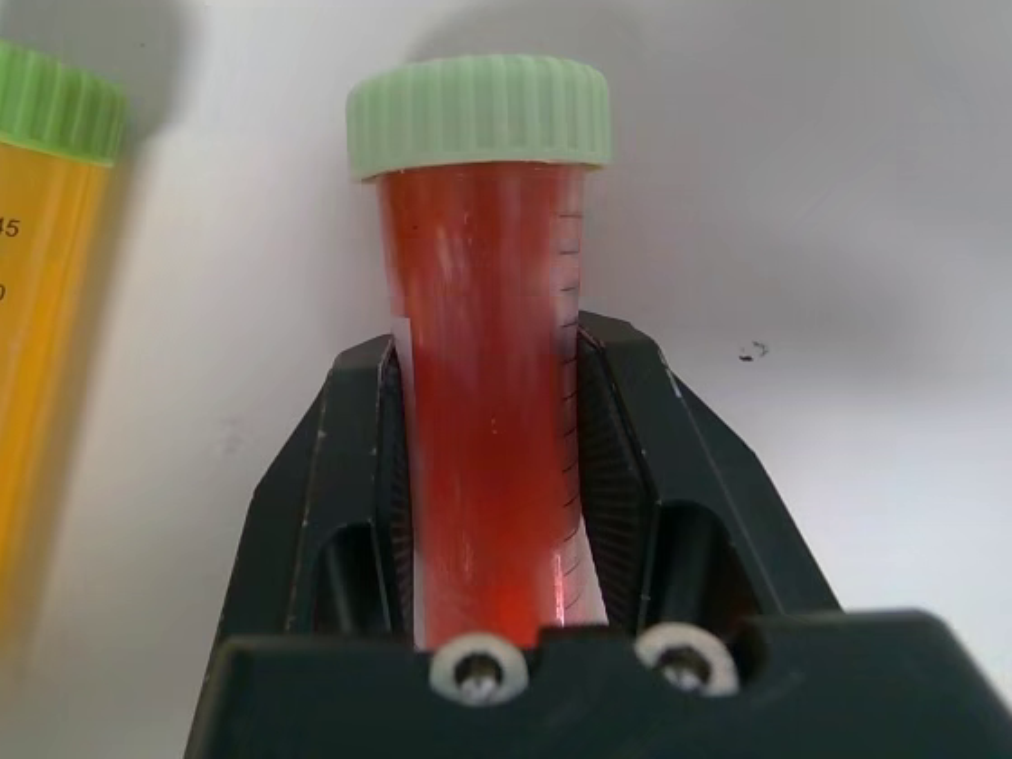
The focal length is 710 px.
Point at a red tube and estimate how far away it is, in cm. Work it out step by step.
Position in the image: (483, 235)
Opposite edges: (408, 405), (574, 402)
Size in the image = √((574 - 408)² + (405 - 402)²) = 166 px
Physical size ≈ 2.0 cm
Depth = focal length · physical size / size in the image = 710 · 2.0 / 166 = 8.6 cm
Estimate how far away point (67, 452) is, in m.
0.114
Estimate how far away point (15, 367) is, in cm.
10.0
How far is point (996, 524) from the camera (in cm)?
10.7
